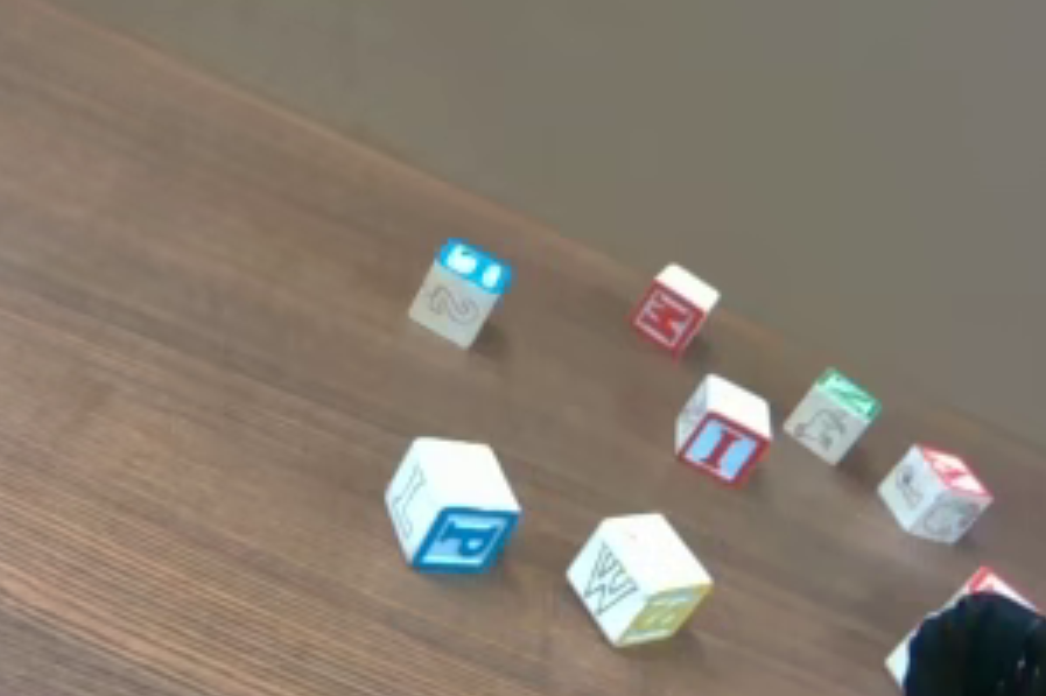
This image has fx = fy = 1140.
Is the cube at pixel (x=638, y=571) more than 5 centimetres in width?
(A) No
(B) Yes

A

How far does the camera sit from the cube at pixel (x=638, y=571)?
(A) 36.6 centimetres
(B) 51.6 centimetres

A

